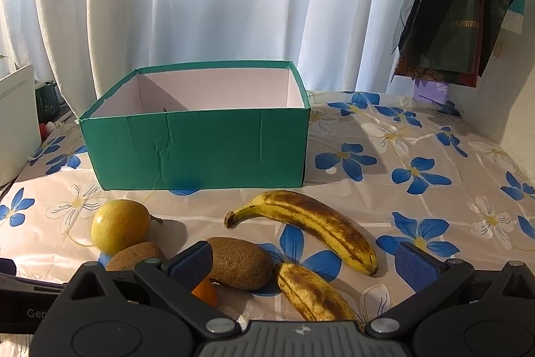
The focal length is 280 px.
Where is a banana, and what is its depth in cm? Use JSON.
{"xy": [296, 209], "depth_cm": 29.1}
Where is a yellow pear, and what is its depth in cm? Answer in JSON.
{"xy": [121, 222], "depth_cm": 22.3}
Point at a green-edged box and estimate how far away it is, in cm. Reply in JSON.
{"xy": [206, 124], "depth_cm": 28.6}
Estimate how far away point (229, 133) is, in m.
0.30
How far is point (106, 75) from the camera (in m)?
0.47
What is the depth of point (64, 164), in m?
0.35
